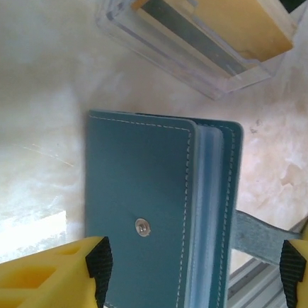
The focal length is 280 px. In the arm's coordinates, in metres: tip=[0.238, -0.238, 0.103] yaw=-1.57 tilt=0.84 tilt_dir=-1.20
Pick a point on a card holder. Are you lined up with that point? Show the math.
Card holder: at (149, 212)
Going straight down, the gripper lands at: (90, 195)
Offset right in the image ≈ 0.010 m
Offset up in the image ≈ -0.001 m
Image right, in the arm's axes = (cos(yaw), sin(yaw)) = (cos(-1.57), sin(-1.57)) = (0.001, -1.000)
Image up, in the arm's axes = (-sin(yaw), cos(yaw)) = (1.000, 0.001)
Move = offset right × image right + offset up × image up = 0.010 × (0.001, -1.000) + (-0.001) × (1.000, 0.001) = (-0.001, -0.010) m
Target = tip + move = (0.238, -0.238) + (-0.001, -0.010) = (0.237, -0.248) m
Distance to move = √((-0.001)² + (-0.010)²) = 0.010 m
Lined up (within 0.02 m)? 0.010 < 0.02, so yes
